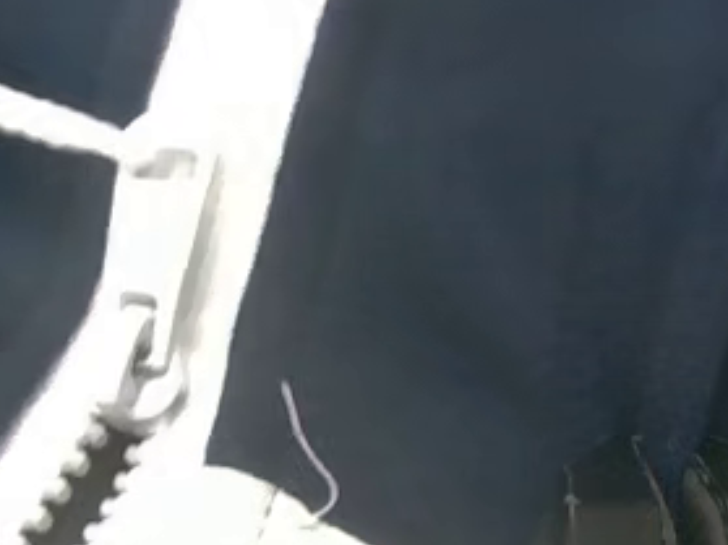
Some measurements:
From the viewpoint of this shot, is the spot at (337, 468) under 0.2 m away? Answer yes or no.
yes
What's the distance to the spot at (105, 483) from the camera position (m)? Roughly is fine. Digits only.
0.10
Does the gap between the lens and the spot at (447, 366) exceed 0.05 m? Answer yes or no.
yes
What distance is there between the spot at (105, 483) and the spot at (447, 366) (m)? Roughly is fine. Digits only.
0.03
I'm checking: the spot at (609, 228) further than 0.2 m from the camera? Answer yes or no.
no
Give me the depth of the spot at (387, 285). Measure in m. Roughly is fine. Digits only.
0.11
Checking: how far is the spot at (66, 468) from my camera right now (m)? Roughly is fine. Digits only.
0.10
